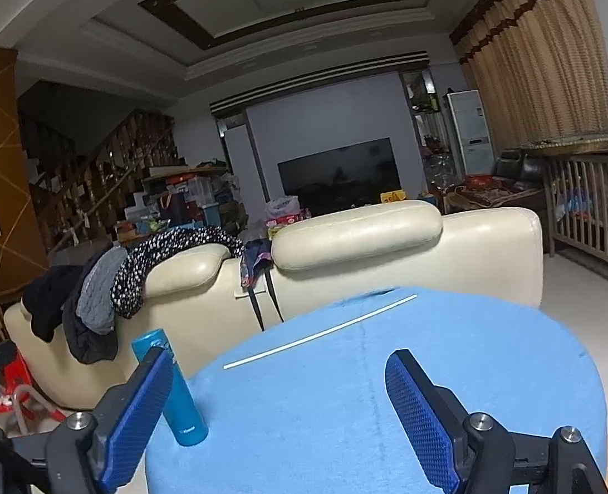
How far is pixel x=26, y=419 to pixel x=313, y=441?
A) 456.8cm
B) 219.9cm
B
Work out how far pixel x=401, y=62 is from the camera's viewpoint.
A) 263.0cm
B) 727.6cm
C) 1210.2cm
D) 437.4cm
D
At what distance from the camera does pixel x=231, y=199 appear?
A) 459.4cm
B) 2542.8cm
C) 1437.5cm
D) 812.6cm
A
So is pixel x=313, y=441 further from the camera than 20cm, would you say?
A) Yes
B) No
A
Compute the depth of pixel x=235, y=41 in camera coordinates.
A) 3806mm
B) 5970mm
A
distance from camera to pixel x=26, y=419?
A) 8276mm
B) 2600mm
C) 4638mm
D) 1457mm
D
